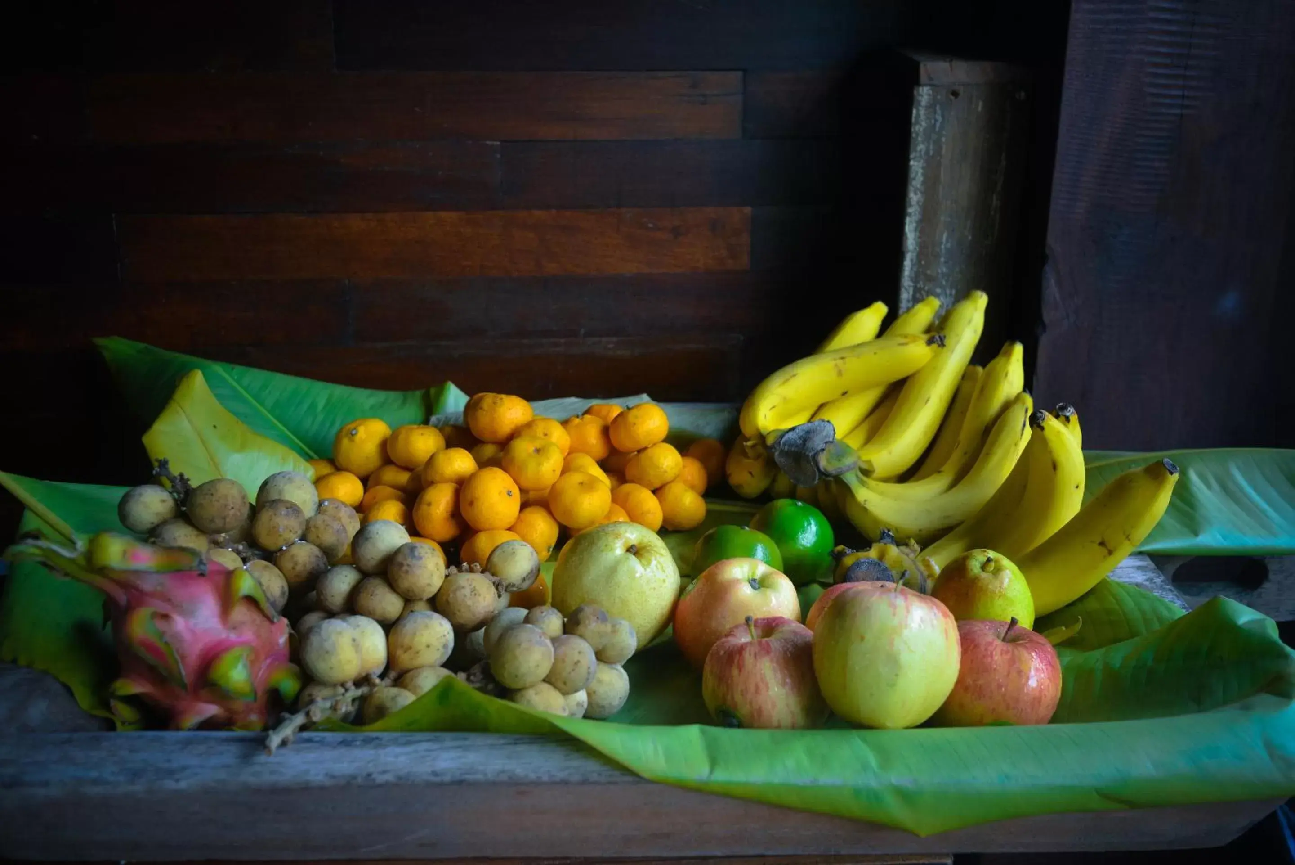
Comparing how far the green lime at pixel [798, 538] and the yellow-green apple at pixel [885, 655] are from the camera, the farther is the green lime.
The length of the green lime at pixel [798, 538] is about 57 millimetres.
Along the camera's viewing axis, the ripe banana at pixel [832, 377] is 950 millimetres out.
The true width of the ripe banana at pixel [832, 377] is 29 millimetres.
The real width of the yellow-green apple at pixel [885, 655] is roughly 70 millimetres.
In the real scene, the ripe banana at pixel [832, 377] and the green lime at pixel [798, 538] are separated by 144 millimetres, point to point.
